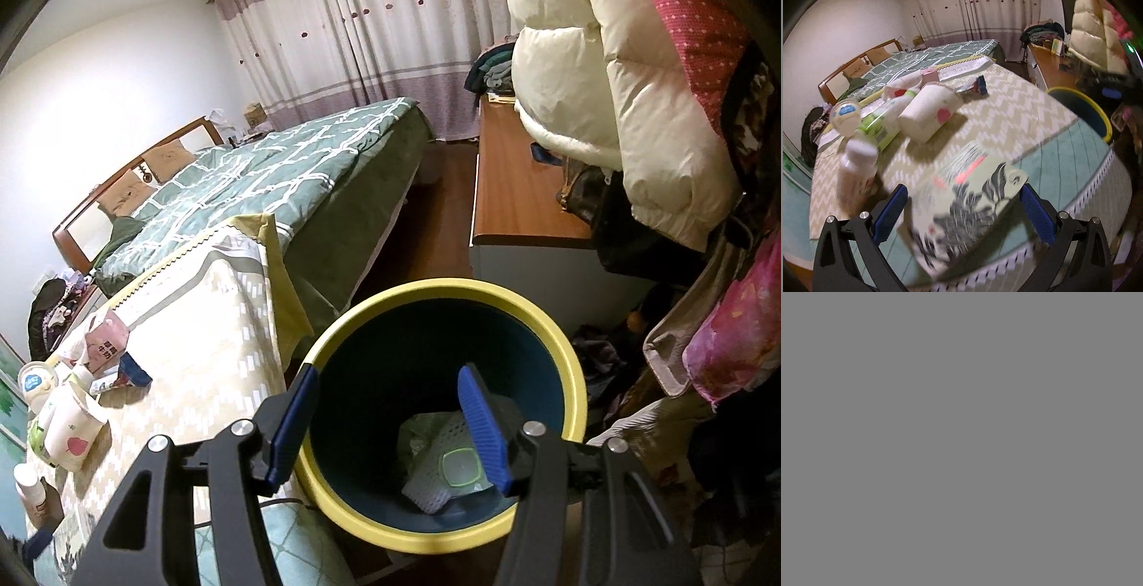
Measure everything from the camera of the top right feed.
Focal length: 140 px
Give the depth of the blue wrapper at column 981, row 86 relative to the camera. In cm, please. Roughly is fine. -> Looks like 25 cm.
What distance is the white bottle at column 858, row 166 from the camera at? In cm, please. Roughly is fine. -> The camera is 11 cm from the white bottle at column 858, row 166.
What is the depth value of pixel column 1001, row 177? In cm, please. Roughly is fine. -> The camera is 11 cm from pixel column 1001, row 177.
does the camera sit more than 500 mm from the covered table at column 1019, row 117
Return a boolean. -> false
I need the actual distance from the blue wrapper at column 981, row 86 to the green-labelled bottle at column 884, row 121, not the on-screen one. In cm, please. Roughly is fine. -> That's roughly 18 cm.
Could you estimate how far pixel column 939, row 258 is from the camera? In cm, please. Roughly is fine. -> About 8 cm from the camera.
